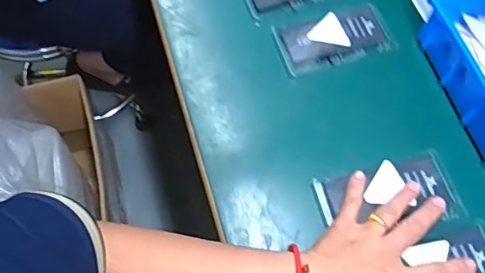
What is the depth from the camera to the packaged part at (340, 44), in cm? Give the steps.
Opposite edges: (282, 54), (380, 21)
Physical size across the view ≈ 11.8 cm
Apparent size = √((380 - 282)² + (54 - 21)²) = 103 px
Focal length ≈ 480 px
Distance = focal length × physical size / apparent size = 480 × 11.8 / 103 = 55.0 cm
